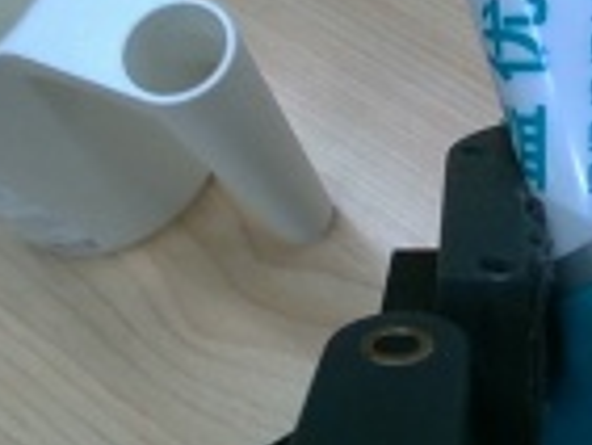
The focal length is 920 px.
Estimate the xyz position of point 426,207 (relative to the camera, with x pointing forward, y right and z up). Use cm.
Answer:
(25.4, 3.6, 0.4)

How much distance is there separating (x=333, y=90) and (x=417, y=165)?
0.037 m

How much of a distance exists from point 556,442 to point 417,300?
0.77 inches

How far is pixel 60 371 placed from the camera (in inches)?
10.59

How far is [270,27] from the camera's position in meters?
0.288

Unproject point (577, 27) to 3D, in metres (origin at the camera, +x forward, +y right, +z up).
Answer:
(0.074, 0.024, 0.017)

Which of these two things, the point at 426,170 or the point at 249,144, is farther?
the point at 426,170

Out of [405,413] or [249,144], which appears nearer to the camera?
[405,413]

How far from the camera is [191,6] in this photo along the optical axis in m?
0.175

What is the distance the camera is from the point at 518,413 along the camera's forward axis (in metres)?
0.077

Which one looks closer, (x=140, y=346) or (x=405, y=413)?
(x=405, y=413)

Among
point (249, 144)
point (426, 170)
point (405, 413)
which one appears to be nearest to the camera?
point (405, 413)

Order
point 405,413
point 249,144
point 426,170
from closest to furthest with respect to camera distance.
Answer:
point 405,413 < point 249,144 < point 426,170

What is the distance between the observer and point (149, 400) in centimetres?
25.9

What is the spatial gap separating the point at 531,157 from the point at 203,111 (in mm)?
101

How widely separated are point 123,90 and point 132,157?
0.063 metres

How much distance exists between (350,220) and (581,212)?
0.584 feet

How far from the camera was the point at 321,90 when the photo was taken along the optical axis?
0.276 meters

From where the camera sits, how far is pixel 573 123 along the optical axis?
78 mm

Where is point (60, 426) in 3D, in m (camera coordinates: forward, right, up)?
(0.264, -0.059, -0.053)

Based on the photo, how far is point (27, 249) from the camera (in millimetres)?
285

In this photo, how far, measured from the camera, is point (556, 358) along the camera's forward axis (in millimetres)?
86

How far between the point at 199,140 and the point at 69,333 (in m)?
0.105
